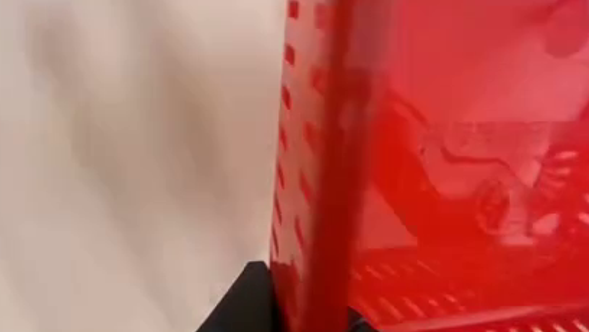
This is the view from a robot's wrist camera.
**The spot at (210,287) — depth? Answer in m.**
0.185 meters

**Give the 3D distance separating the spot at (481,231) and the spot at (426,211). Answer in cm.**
2.9 centimeters

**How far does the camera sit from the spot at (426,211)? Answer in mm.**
204 millimeters

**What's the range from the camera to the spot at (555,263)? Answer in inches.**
9.0 inches

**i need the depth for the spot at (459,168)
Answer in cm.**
20.5 centimeters

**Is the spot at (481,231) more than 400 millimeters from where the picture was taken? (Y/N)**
N

